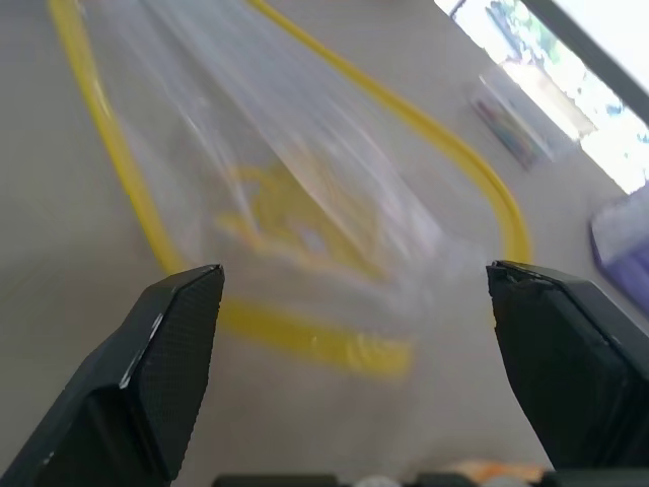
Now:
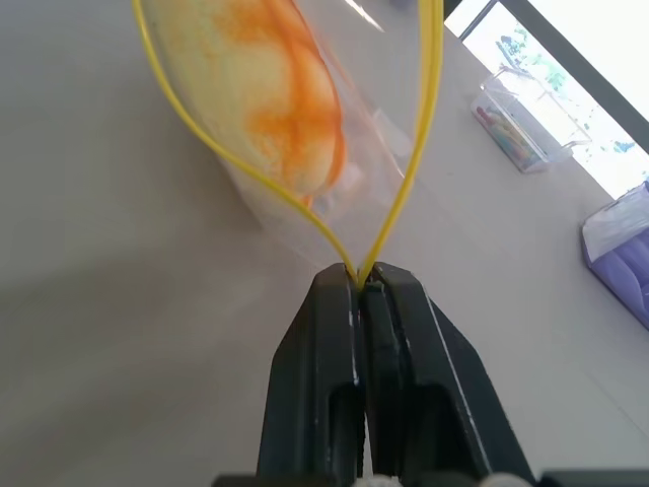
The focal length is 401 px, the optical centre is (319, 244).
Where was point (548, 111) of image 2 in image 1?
[551, 98]
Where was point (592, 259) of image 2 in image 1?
[604, 260]
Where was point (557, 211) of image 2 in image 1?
[565, 208]
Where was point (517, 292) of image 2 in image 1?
hidden
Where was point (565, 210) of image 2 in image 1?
[573, 205]
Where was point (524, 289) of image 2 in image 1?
hidden
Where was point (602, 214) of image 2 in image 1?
[614, 211]
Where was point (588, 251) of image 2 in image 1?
[599, 250]
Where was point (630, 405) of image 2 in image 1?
out of view
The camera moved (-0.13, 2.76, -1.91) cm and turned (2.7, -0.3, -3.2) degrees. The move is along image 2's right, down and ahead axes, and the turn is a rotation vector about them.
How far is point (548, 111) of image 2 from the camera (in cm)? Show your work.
Match in image 1: (551, 98)
Lens distortion: small
With the camera's turn undone = (551, 98) rotated by (-2.7, 0.3, 3.2) degrees = (557, 132)
Parallax in y = 132 − 111 = 21 px
Pixels from centre = 132 − 244 = -112 px
Depth = (focal length × move down − pixels from centre × move ahead) / parallax = (401 × 2.76 − (-112) × (-1.91)) / 21 = (1106.76 − 213.92) / 21 = 892.84 / 21 = 42.5 cm
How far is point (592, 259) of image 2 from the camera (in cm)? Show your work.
Match in image 1: (604, 260)
Lens distortion: small
With the camera's turn undone = (604, 260) rotated by (-2.7, 0.3, 3.2) degrees = (606, 295)
Parallax in y = 295 − 259 = 36 px
Pixels from centre = 295 − 244 = 51 px
Depth = (focal length × move down − pixels from centre × move ahead) / parallax = (401 × 2.76 − 51 × (-1.91)) / 36 = (1106.76 − (-97.41)) / 36 = 1204.17 / 36 = 33.4 cm
